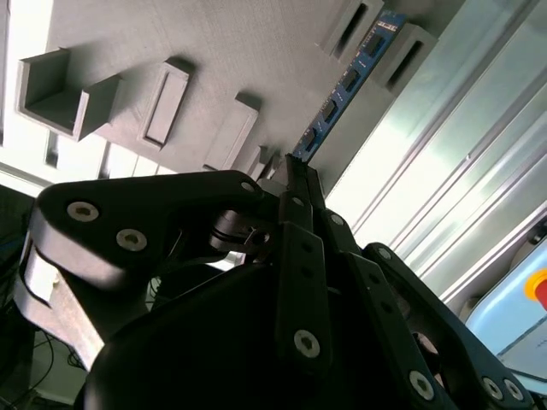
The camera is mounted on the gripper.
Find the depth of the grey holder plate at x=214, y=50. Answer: 20.5 centimeters
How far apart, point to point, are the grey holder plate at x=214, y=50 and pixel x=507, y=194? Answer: 23.7 centimeters
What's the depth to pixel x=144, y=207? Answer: 8.3 centimeters
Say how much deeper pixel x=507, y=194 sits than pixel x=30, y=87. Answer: 6.9 centimeters
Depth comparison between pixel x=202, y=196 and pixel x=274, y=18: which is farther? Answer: pixel x=274, y=18
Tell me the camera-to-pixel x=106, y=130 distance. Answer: 23.4 centimeters
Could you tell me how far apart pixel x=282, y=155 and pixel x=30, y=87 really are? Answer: 15.5 centimeters
